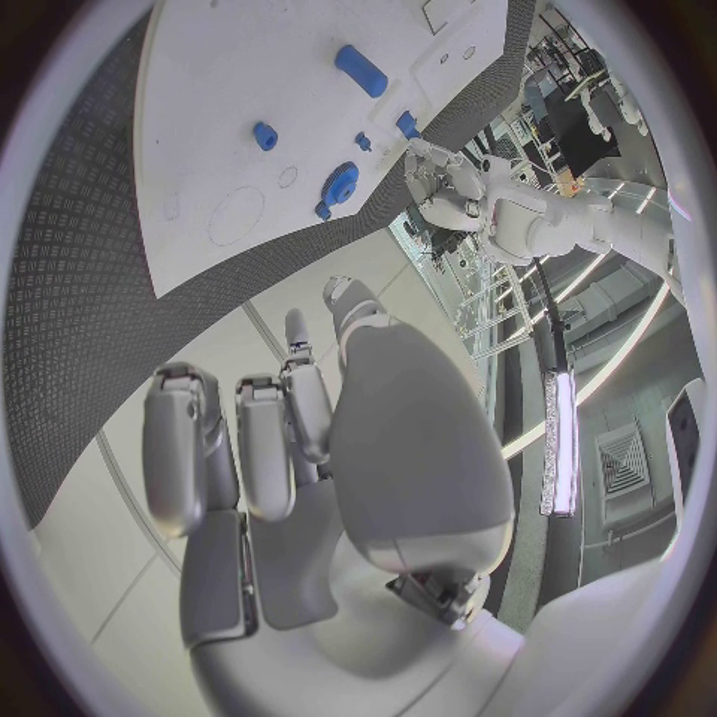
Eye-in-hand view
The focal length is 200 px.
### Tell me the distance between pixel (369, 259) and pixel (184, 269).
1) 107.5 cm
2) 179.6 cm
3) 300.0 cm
1

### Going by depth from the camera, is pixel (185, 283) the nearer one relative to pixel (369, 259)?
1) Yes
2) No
1

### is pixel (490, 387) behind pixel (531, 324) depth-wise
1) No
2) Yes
2

